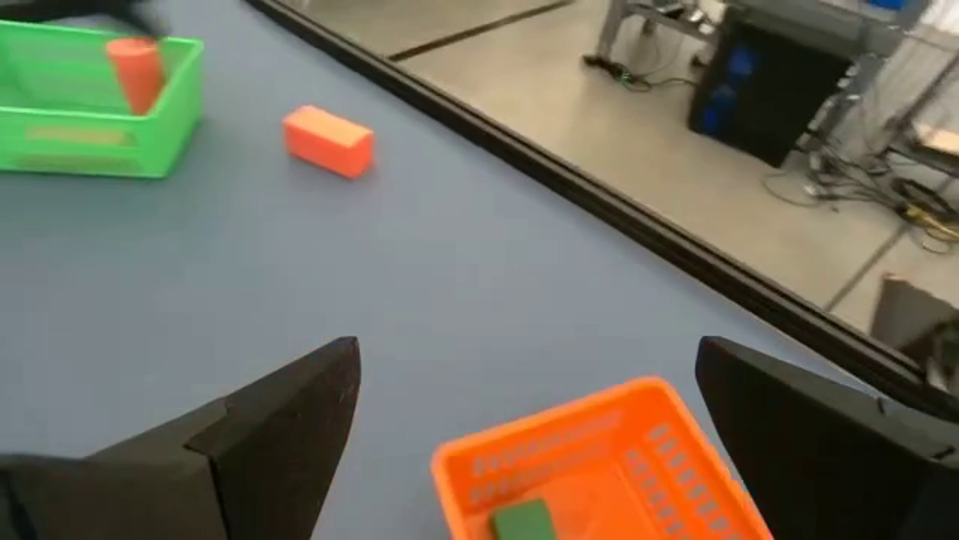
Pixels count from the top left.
**Which direction along each gripper axis, and how far, to get the fingertips on the orange block @ (x=327, y=141) in cm? A rough figure will do.**
left 12 centimeters, up 2 centimeters, forward 26 centimeters

**How far sideways must you move the gripper to be aligned with the green tray @ (x=71, y=132) in cm? A rough figure will do.**
left 27 centimeters

**How much up-down offset separates the green block @ (x=520, y=519) from the TCP's approach line in the tool frame in cm? A rough figure will do.**
down 12 centimeters

**if the hand moves 8.1 centimeters straight ahead, does it still fall short of the green block @ (x=520, y=519)
Answer yes or no.**
no

**How far in the gripper's pointing direction does the green tray @ (x=71, y=132) lie beyond the fingertips in cm? A rough figure will do.**
21 centimeters

**Which way, up or down in the wrist camera picture, should the jaws move so they point straight at the green tray @ (x=71, y=132)?**
up

